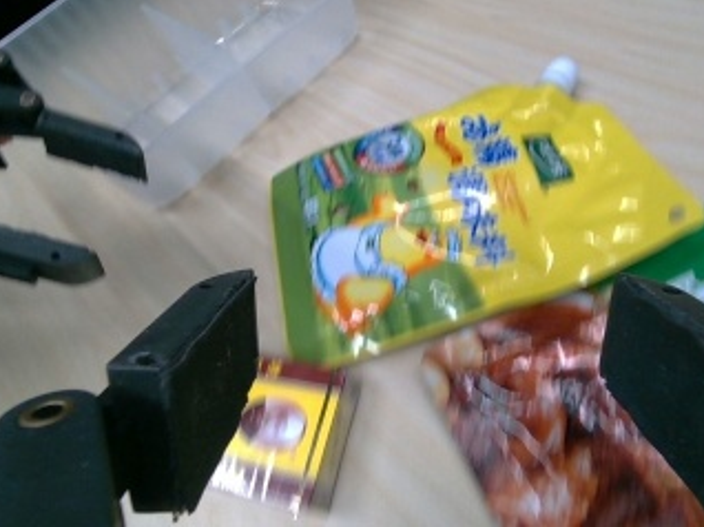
### If this photo were flipped upside down, would the green-and-red snack packet @ x=545, y=428 appear below the yellow spouted pouch?
1. yes
2. no
2

### If the green-and-red snack packet @ x=545, y=428 were pushed to the left in the image, would it end up nearer the photo's centre?
1. no
2. yes
2

